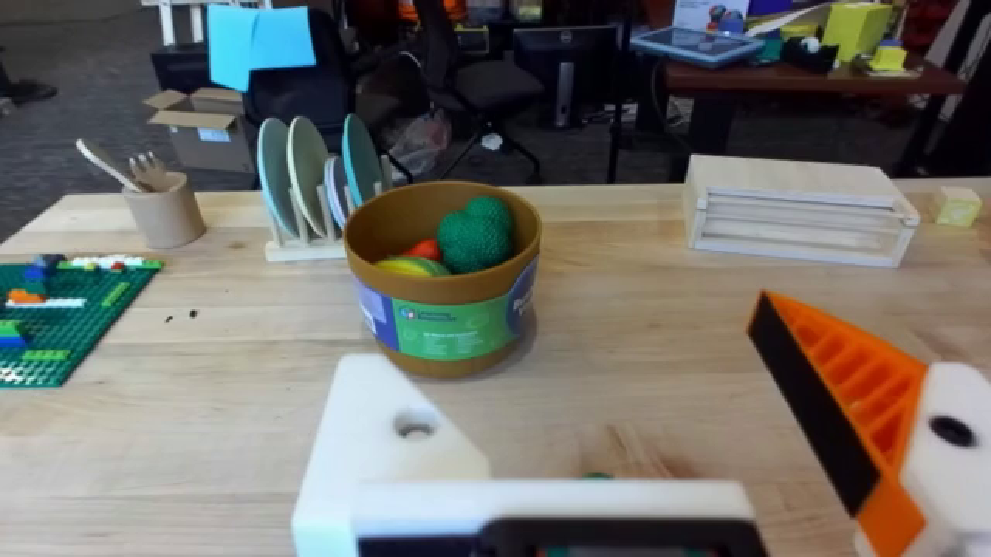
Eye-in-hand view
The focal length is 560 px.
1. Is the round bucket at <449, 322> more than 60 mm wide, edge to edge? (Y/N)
Y
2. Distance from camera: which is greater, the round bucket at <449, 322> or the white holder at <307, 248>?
the white holder
